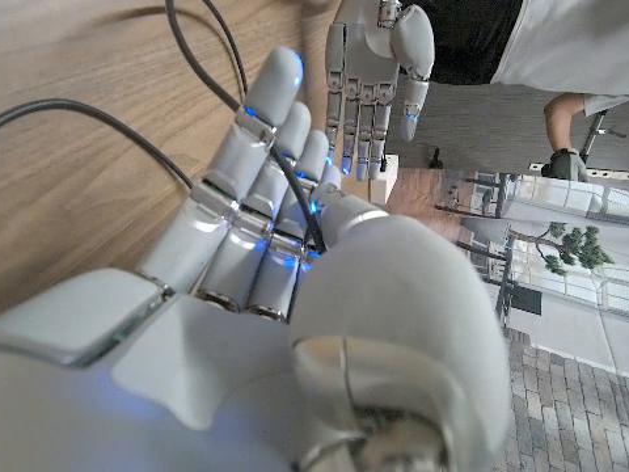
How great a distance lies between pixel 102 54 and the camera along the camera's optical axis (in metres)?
0.177

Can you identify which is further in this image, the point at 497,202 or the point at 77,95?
the point at 497,202

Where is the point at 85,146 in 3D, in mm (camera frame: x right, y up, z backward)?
(-137, 49, -176)

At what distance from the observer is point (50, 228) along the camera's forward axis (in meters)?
0.166

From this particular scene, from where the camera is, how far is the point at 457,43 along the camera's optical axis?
105.4cm

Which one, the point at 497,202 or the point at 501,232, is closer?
the point at 501,232

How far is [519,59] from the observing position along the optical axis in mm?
1034

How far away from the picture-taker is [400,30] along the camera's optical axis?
30.7 cm

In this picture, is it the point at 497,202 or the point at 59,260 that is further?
the point at 497,202

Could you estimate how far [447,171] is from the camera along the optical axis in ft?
3.090

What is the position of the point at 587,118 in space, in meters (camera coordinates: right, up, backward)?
(1.432, 0.566, -1.522)

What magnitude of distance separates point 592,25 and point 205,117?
1.208 metres

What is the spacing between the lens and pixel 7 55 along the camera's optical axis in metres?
0.141

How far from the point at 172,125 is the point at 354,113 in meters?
0.235

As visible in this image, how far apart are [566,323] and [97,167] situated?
72.7 centimetres

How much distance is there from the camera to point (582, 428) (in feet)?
1.314

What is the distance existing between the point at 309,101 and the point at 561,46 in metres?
1.039
